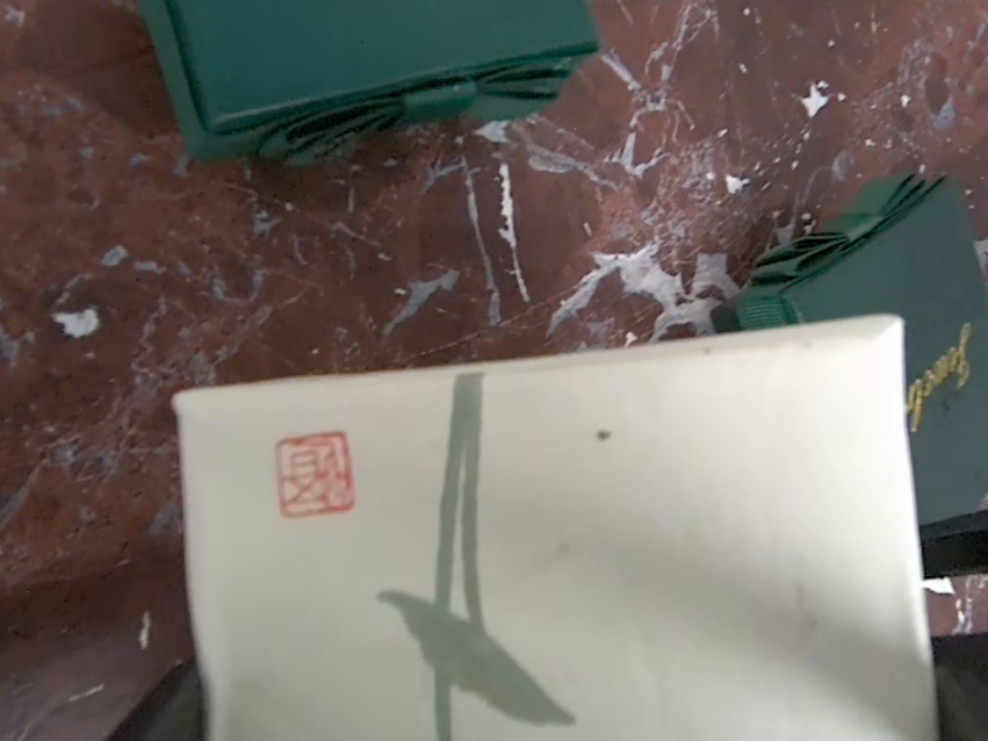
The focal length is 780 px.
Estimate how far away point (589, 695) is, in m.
0.088
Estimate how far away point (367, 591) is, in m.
0.089
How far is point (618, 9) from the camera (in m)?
0.225
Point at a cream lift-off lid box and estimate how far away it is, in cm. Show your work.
Pixel: (560, 624)
Edge pixels: (205, 690), (928, 642)
Size in the image = √((928 − 205)² + (690 − 642)²) = 725 px
Physical size ≈ 8.1 cm
Depth = focal length × physical size / size in the image = 780 × 8.1 / 725 = 8.7 cm
